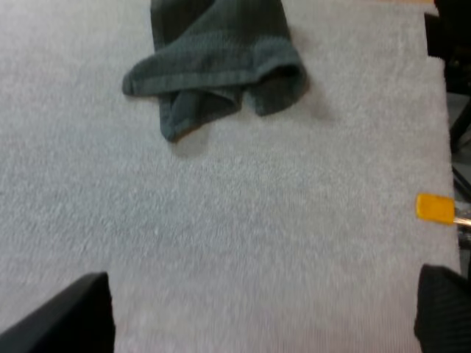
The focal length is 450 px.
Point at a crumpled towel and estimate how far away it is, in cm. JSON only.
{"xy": [217, 63], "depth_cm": 48.3}
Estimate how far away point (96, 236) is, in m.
0.417
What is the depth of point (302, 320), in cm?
38.2
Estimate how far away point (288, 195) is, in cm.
43.8
